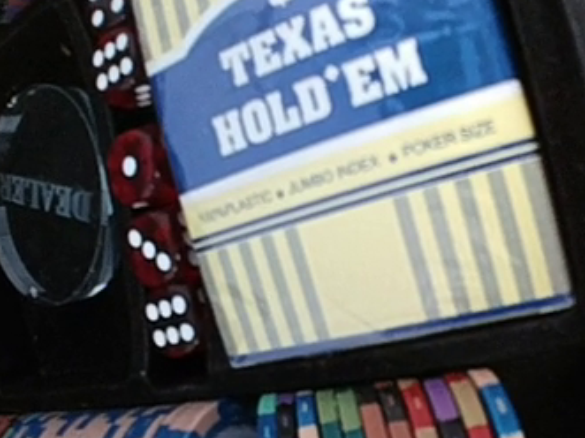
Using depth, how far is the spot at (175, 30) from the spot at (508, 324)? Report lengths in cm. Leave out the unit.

7.8

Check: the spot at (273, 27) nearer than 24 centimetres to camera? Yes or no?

yes

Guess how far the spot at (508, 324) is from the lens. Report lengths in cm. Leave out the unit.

8.4

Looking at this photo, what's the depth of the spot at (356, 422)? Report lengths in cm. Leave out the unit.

9.1

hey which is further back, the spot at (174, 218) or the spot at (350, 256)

spot at (174, 218)

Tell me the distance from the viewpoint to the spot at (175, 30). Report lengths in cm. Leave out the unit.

10.7

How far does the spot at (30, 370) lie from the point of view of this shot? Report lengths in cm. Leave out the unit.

17.6

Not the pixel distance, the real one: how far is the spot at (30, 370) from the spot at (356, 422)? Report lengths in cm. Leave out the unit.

12.9

